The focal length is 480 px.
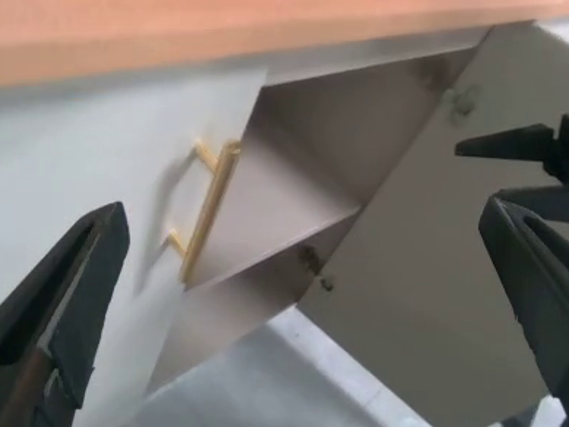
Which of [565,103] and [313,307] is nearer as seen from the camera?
[565,103]

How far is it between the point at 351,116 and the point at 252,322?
385 mm

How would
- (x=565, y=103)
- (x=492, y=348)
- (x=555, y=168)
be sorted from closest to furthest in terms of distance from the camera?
(x=555, y=168), (x=565, y=103), (x=492, y=348)

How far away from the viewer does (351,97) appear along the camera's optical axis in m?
0.717

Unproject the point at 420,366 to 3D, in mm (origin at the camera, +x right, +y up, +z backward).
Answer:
(240, -270, -831)

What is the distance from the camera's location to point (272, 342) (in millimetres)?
968

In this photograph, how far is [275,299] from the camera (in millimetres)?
882

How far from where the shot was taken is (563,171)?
1.182ft

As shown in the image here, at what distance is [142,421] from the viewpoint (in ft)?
2.530

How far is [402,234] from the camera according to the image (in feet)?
2.405

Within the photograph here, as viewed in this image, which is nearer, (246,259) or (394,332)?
(246,259)

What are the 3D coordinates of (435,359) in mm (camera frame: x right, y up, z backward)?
(257, -249, -805)

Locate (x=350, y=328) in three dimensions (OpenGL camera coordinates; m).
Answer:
(0.123, -0.216, -0.886)

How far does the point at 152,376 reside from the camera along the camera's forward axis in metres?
0.689

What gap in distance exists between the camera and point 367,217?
2.473 feet

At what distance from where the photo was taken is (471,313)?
72.5 cm

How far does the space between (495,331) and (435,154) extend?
290mm

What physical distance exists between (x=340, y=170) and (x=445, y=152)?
181 millimetres

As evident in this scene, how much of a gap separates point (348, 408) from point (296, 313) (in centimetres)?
22.5

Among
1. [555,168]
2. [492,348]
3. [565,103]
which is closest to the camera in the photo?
[555,168]

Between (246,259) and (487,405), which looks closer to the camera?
(246,259)

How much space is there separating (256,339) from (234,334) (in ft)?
0.567

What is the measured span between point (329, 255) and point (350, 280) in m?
0.056
